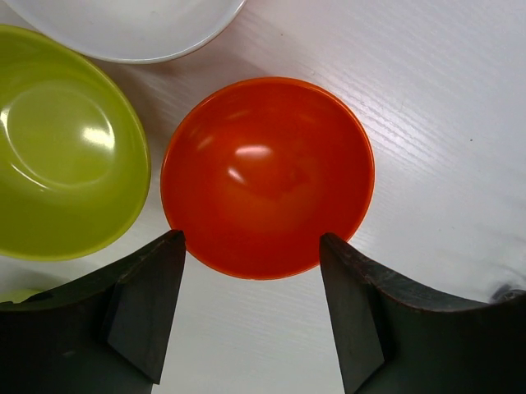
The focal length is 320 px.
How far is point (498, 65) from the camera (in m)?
0.211
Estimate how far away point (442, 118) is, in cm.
22.2
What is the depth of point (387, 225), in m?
0.252
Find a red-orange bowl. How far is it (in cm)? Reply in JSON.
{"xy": [267, 171], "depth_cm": 20.4}
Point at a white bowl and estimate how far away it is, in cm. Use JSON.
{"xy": [112, 30], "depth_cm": 15.1}
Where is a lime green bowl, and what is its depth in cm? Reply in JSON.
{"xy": [76, 158], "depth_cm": 19.5}
